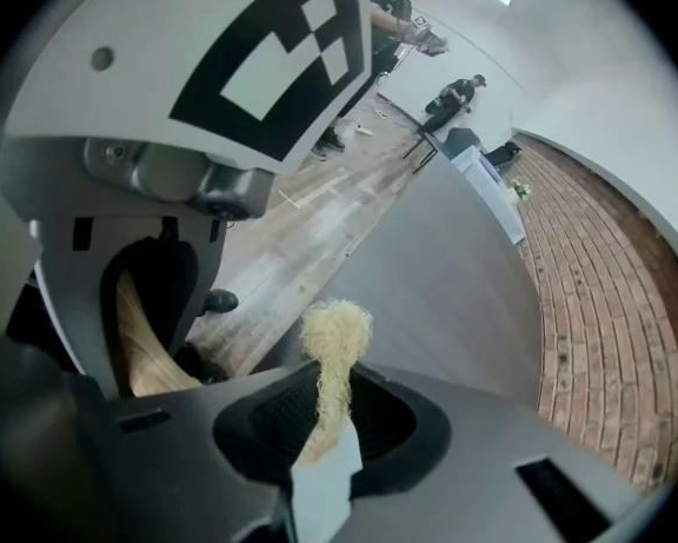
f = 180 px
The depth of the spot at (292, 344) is 5.7 in.
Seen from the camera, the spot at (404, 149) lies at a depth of 88.8 in.
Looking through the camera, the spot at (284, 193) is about 44.4 in away.
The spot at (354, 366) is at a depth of 3.8 in.
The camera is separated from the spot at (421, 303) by 8.6 in.
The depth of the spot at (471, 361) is 8.9 in.
